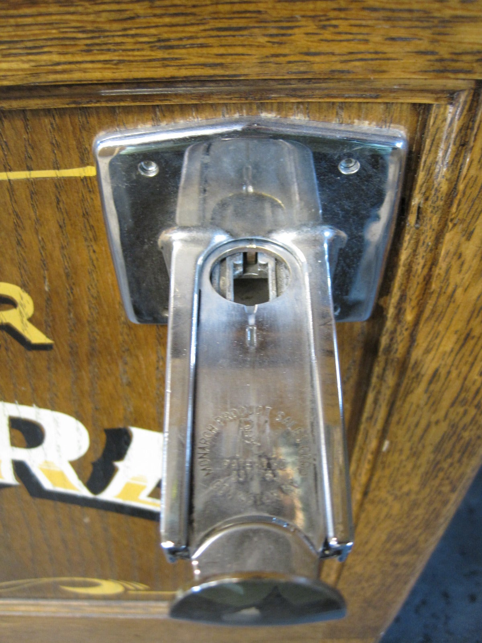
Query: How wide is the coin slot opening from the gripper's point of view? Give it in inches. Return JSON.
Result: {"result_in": 0.9}
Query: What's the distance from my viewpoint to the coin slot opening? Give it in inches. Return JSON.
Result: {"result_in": 10.6}
